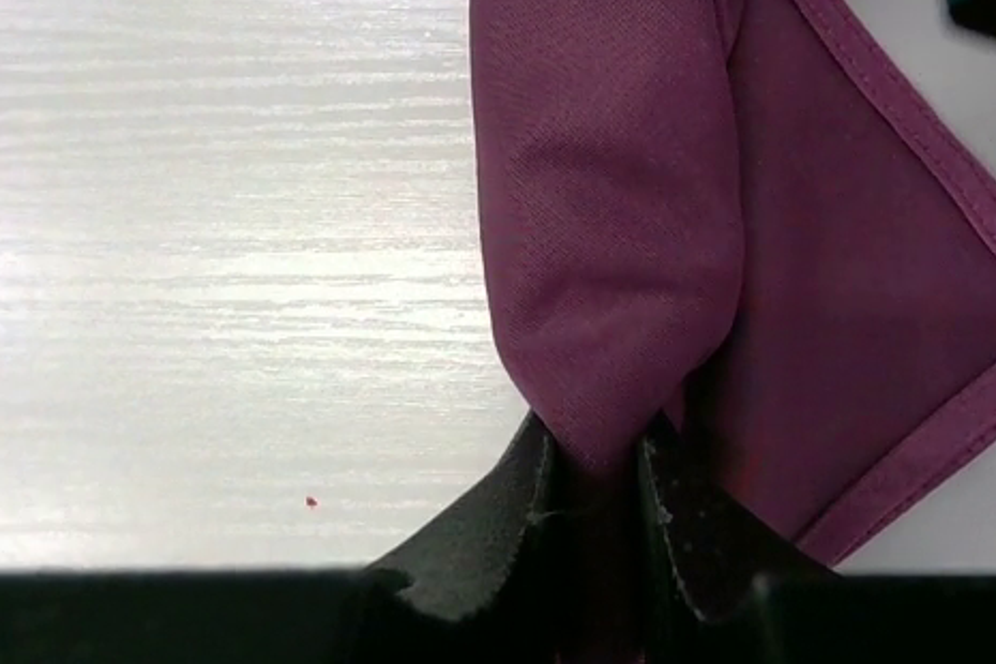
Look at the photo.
Question: How far ahead of the fingertips, along the gripper's axis, is the napkin located at (x=613, y=185), in centimetres?
Answer: Approx. 1.4 centimetres.

Question: So if I just push forward from here, do I pass within 3.3 centimetres of the napkin located at (x=613, y=185)? Reply YES or NO.
Answer: NO.

